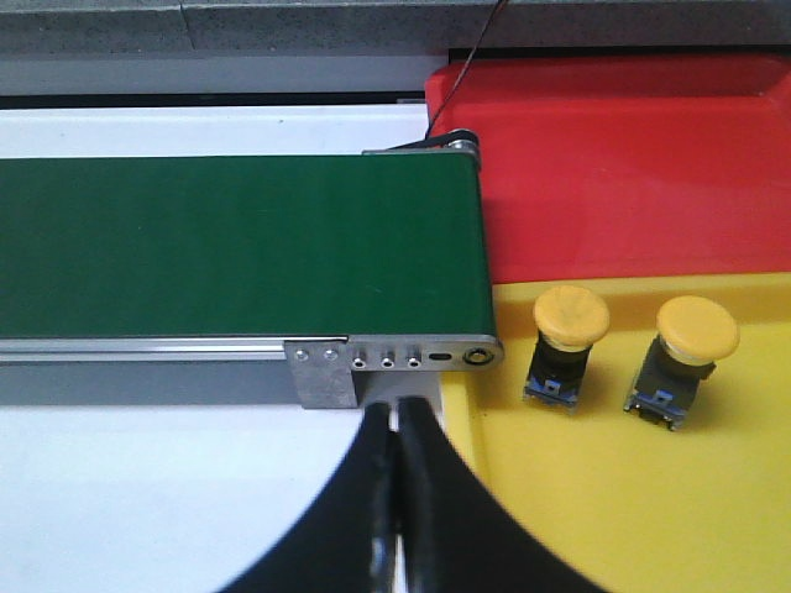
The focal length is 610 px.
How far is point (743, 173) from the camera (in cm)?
48.6
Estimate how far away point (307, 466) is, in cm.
34.3
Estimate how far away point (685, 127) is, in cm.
52.5
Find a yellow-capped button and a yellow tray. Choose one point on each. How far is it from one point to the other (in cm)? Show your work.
Yellow-capped button: at (572, 315), depth ~ 30.8 cm
Yellow tray: at (649, 507), depth ~ 31.9 cm
Offset across the image ~ 10.8 cm
Depth offset = 31.9 - 30.8 = 1.1 cm
Straight-line distance = sqrt(offset across the image**2 + depth offset**2) = sqrt(10.8**2 + 1.1**2) = 10.9 cm
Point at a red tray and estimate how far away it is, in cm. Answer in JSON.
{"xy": [644, 166], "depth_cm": 49.5}
